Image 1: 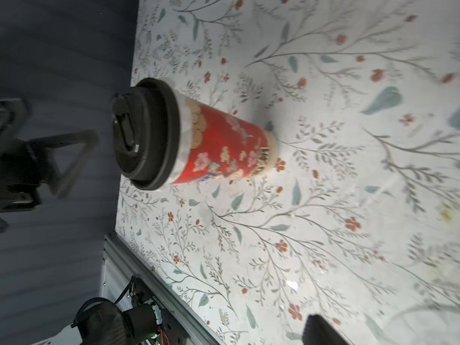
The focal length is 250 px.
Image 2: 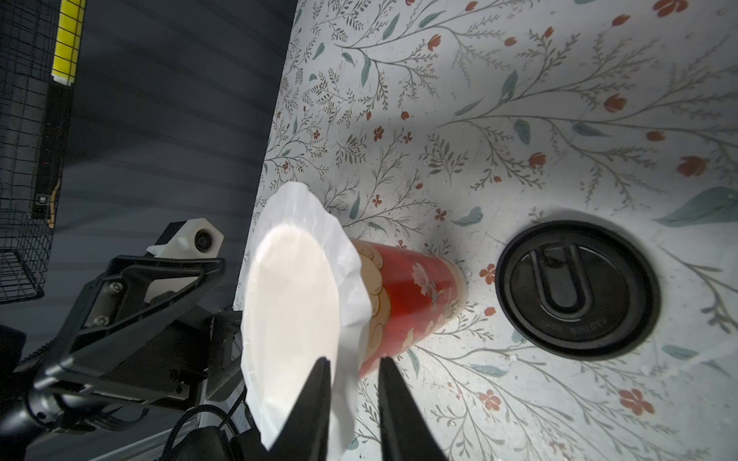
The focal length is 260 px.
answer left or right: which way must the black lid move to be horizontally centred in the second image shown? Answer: Left.
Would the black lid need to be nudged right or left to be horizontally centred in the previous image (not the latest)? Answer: Right.
